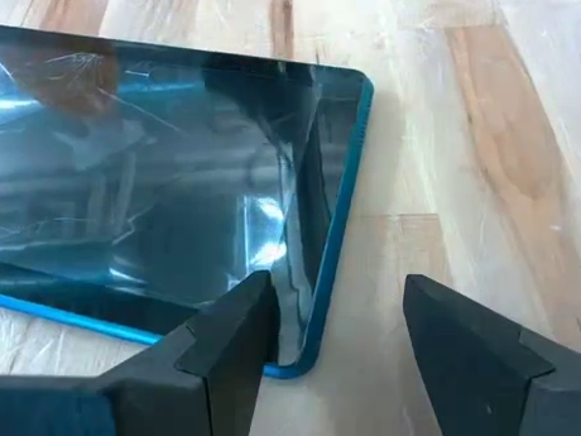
What is the distance between the camera and the surface at [118, 145]? About 0.150 metres from the camera.
whether the surface at [450, 91] is farther from the viewer than the surface at [134, 267]
Yes or no? Yes
How far is the surface at [96, 178] to the surface at [134, 267]? It's about 0.038 metres.
I'm wondering how far the surface at [401, 138] is from the surface at [118, 145]. Straight line: 0.102 metres.
Range to the surface at [401, 138]? 0.143 metres from the camera.
Not the pixel distance, the real one: how far is the surface at [509, 61] from the surface at [138, 186]? Just about 0.147 metres.
Is the surface at [138, 186] nearer than 0.18 metres to the camera or not? Yes or no? Yes
How far away does the surface at [96, 178] sit from the point where this was shot? That's 0.144 metres.
